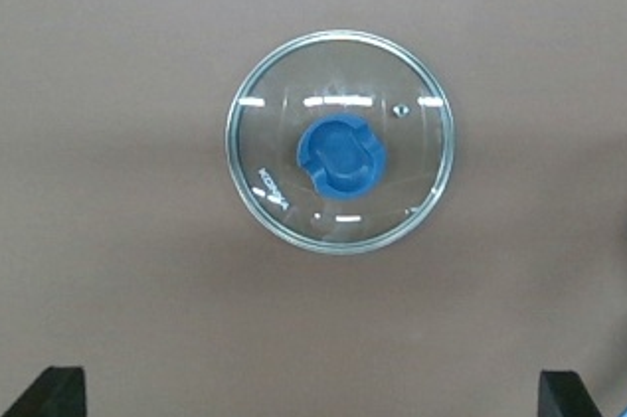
In this image, is the blue knob narrower than 10 cm? Return a boolean. True
Depth reading at the blue knob? 53.0 cm
